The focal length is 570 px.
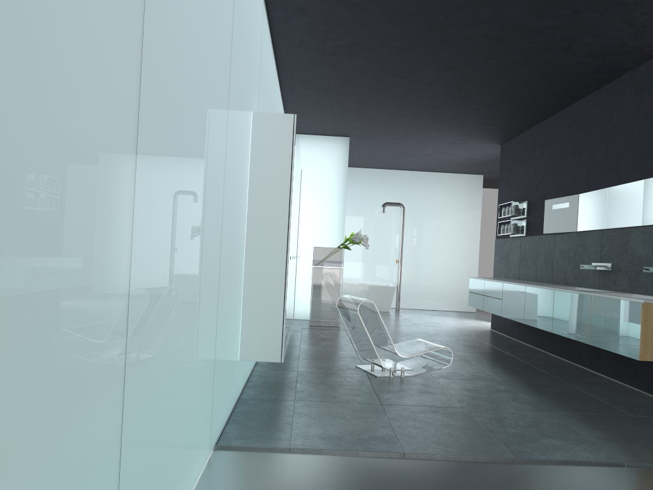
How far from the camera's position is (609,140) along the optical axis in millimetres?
7339

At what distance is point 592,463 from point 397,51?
15.9ft

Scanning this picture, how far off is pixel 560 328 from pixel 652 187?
1.90 meters

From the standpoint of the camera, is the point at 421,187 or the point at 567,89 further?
the point at 421,187

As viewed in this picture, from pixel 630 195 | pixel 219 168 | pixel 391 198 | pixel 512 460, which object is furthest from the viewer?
pixel 391 198

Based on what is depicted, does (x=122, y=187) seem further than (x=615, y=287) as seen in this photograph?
No

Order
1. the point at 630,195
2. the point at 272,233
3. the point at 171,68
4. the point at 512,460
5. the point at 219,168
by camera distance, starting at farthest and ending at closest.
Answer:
1. the point at 630,195
2. the point at 272,233
3. the point at 512,460
4. the point at 219,168
5. the point at 171,68

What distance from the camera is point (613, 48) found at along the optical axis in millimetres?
6234

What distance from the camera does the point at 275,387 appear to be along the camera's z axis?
221 inches

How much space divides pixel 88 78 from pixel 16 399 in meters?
0.78

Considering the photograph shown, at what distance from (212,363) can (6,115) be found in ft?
8.89

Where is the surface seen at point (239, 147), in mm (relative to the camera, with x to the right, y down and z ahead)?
(-664, -840, 4310)

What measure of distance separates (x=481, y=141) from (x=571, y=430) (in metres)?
7.77

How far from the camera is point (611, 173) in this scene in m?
7.23

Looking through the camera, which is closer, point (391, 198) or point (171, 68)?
point (171, 68)

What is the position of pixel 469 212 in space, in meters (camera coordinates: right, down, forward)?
(3.90, -1.22, 15.47)

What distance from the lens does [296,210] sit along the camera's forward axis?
670 centimetres

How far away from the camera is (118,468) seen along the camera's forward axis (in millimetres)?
1826

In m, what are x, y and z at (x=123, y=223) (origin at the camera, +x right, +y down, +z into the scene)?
(-0.63, -0.10, 1.74)

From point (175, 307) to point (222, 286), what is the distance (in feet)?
4.48

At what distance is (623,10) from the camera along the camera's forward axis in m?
5.32

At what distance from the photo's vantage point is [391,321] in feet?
39.6

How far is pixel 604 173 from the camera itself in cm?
742
